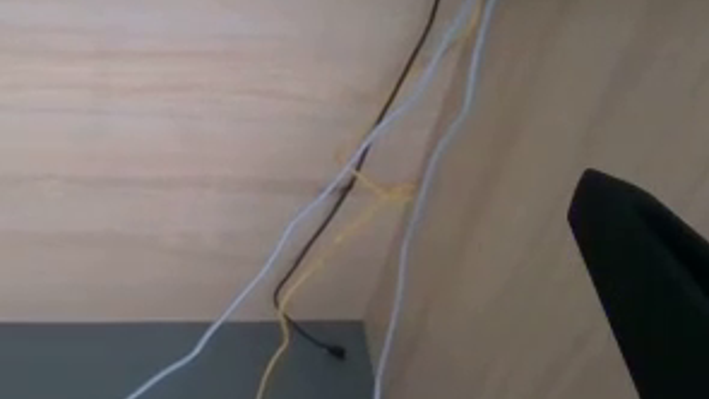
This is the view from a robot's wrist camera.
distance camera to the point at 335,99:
96 cm
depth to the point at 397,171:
105 cm
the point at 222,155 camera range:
100 cm
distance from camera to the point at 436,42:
91 cm
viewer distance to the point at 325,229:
112 cm
